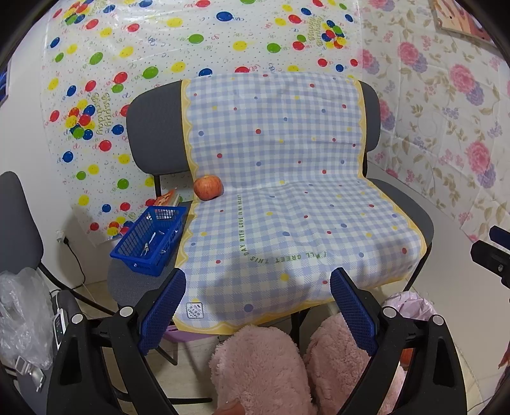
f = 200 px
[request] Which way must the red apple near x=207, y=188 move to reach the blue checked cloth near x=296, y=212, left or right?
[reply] right
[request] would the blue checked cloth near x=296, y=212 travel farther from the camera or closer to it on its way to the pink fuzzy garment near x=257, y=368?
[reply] closer
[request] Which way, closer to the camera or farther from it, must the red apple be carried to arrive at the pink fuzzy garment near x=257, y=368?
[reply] closer
